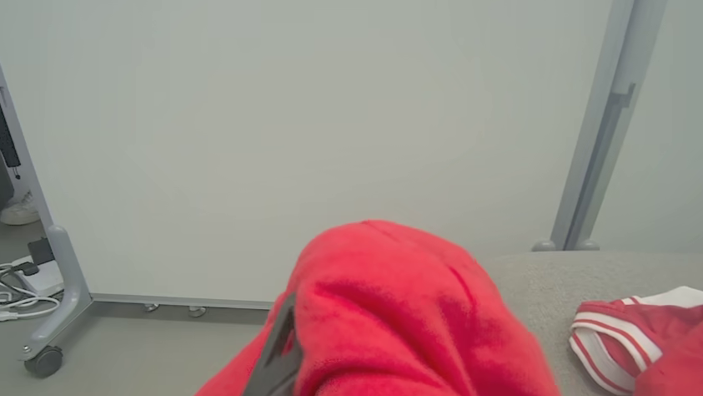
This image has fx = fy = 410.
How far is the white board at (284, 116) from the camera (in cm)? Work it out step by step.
Physical size ≈ 92.7 cm
Edge pixels: (18, 116), (581, 116)
Size in the image = 581 − 18 = 563 px
Depth = focal length × physical size ÷ size in the image = 410 × 92.7 ÷ 563 = 67.5 cm
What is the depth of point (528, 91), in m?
0.612
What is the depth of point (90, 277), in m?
0.863
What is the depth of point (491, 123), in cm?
63.9
